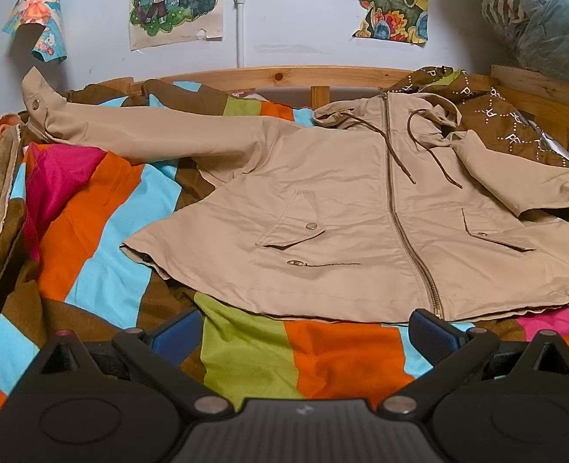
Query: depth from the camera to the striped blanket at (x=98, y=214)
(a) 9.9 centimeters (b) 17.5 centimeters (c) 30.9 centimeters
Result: (c)
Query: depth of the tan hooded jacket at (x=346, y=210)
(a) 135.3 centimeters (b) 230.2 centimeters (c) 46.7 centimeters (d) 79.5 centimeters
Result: (c)
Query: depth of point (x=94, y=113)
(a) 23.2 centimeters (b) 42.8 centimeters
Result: (b)
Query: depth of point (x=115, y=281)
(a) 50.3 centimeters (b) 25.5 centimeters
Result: (b)
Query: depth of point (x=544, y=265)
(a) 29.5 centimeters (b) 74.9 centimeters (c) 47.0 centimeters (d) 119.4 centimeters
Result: (a)
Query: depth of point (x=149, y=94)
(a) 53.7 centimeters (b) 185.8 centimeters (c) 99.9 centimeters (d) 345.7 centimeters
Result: (a)
